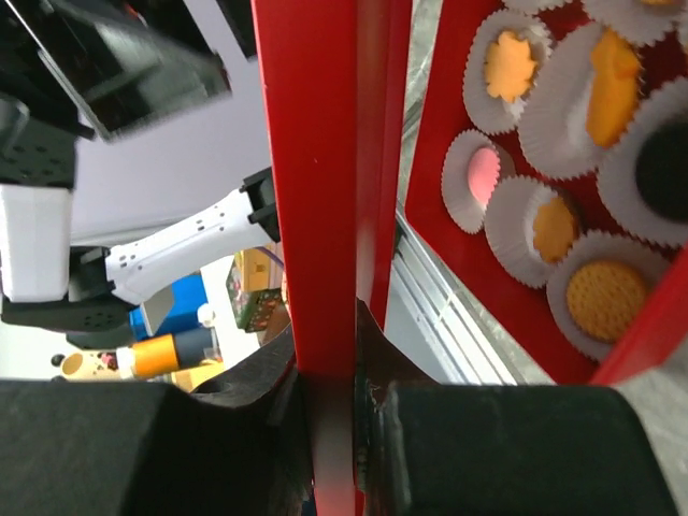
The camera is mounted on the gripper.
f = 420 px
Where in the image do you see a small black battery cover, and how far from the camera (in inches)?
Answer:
I can't see the small black battery cover here.
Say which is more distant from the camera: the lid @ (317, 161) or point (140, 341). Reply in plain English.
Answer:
point (140, 341)
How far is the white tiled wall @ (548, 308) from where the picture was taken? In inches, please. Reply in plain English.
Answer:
This photo doesn't show any white tiled wall.
